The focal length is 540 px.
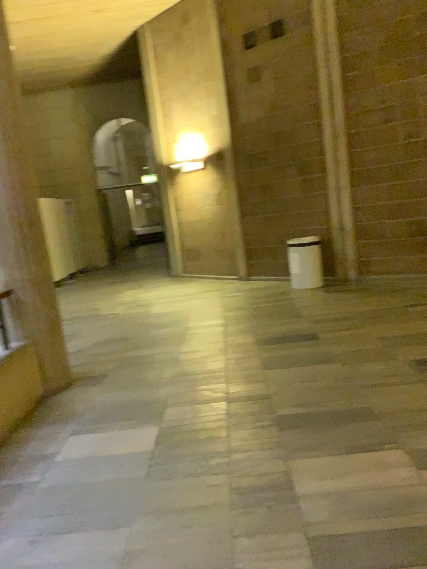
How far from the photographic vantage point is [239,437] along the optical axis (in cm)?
318

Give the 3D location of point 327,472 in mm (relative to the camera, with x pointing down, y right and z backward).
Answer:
(936, 566, -2667)

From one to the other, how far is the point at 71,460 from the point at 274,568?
1.57 meters

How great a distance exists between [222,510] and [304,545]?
17.9 inches

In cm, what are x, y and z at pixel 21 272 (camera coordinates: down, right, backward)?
(-10, -154, -427)

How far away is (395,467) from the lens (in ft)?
8.64

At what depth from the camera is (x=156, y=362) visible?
4887 millimetres

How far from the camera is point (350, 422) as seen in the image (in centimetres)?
320

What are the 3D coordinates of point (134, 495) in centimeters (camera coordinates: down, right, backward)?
(106, -40, -269)

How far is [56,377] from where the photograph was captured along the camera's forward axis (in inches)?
176

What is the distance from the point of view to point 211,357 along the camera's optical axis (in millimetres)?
4831

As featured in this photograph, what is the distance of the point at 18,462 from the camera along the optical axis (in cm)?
323

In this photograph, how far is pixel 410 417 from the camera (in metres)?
3.16

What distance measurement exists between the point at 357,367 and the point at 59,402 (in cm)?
234

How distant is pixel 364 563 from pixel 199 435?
1.44 m

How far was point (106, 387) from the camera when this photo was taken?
4.40m
